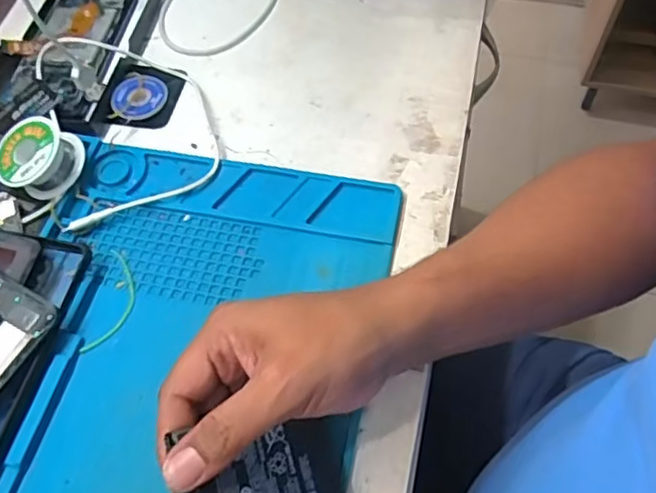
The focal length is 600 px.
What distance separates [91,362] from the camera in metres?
0.402

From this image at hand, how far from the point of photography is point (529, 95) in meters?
1.507

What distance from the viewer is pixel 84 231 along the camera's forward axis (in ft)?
1.463

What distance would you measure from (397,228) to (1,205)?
0.289 metres

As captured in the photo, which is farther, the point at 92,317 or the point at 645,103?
the point at 645,103

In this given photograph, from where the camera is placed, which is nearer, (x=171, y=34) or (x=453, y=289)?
(x=453, y=289)

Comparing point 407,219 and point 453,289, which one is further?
point 407,219

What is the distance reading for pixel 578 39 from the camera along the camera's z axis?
5.133 feet

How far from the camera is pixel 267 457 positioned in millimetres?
332

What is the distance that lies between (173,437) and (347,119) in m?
0.283

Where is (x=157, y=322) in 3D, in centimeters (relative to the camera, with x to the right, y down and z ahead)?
(-11.2, 4.8, 41.2)

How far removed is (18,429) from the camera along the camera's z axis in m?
0.379

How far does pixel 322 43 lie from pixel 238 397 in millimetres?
351

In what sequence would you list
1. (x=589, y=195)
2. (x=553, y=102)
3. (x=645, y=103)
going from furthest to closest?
1. (x=553, y=102)
2. (x=645, y=103)
3. (x=589, y=195)

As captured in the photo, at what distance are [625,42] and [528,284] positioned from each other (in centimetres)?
114.0

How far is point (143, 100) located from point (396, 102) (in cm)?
21.2

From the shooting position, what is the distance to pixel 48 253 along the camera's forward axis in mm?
436

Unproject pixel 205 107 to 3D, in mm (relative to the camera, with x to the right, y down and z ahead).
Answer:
(-103, -119, 507)

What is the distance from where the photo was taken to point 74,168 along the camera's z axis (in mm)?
459

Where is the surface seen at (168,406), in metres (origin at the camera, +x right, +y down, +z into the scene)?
(-0.080, 0.079, 0.318)

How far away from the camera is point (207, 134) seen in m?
0.488

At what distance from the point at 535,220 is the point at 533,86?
1266 mm

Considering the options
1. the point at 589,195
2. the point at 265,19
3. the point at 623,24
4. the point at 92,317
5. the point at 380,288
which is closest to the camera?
the point at 380,288
